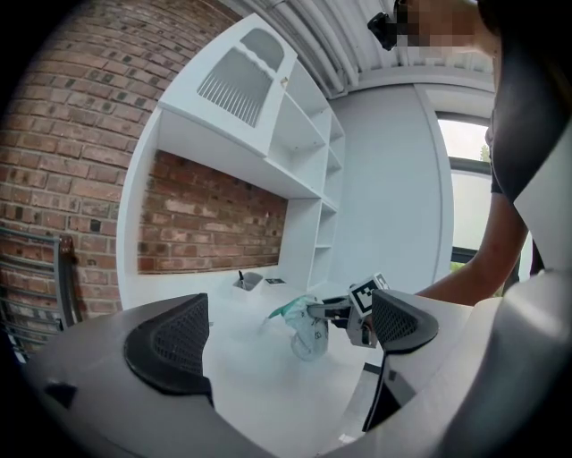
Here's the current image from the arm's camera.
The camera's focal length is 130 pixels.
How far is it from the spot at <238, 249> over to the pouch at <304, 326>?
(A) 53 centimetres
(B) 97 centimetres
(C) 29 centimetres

A

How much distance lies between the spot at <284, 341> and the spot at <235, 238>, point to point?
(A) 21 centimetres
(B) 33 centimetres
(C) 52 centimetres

C

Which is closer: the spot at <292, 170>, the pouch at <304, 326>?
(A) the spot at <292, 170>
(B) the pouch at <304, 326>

B

